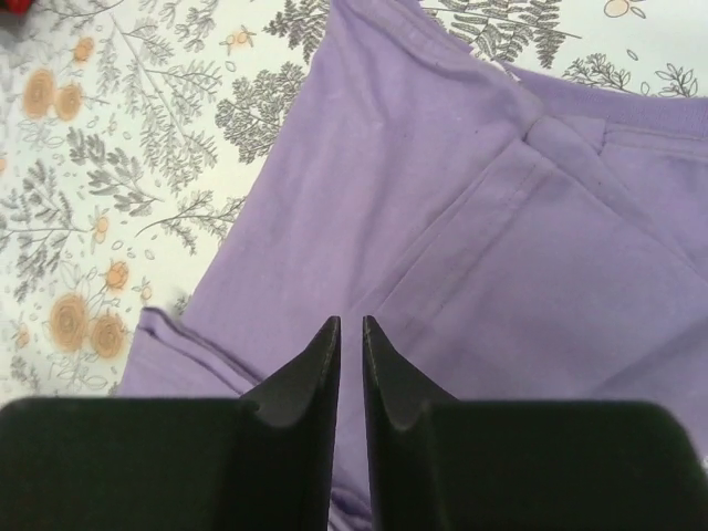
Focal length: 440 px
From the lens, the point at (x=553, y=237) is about 0.17 meters away.
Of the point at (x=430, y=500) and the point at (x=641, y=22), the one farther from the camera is the point at (x=641, y=22).
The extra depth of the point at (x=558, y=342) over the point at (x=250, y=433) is 0.13 meters.
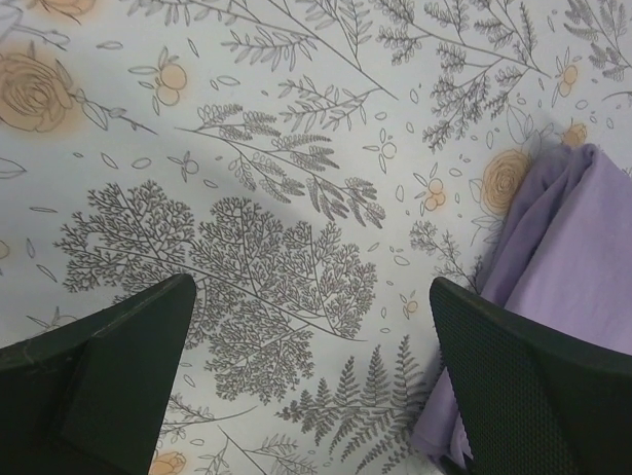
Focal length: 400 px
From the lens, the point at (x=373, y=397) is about 0.25 meters away.
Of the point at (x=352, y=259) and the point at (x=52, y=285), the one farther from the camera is the point at (x=352, y=259).
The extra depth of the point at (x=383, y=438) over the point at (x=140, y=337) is 0.16 meters.
